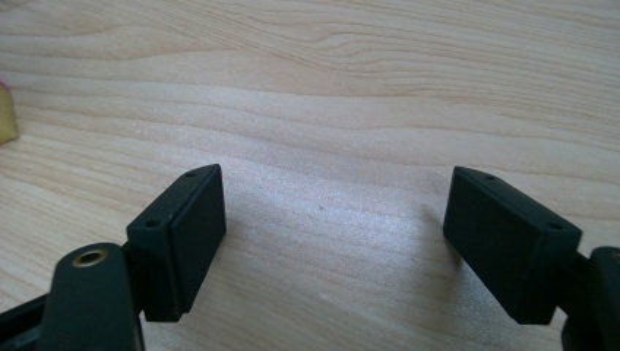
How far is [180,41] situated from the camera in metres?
0.15

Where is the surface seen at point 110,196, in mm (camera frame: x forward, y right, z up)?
(109, -69, -7)

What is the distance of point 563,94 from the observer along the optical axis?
0.438ft

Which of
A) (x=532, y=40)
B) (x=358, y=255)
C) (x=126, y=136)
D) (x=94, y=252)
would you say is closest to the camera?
(x=94, y=252)

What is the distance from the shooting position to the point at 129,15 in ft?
0.51

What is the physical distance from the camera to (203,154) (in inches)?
4.63

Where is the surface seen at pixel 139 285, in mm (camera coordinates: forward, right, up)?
(63, -34, -22)

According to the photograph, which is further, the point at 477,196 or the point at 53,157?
the point at 53,157

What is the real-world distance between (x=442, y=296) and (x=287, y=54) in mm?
114

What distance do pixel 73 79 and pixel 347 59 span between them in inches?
4.65

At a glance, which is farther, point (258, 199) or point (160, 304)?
point (258, 199)

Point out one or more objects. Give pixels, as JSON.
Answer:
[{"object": "sponge", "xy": [5, 110]}]

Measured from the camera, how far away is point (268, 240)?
103mm

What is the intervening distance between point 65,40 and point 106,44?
0.065 feet

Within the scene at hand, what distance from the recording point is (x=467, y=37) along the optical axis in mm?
150

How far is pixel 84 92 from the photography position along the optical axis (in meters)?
0.13

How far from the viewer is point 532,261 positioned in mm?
63

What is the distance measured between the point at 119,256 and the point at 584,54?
0.20m
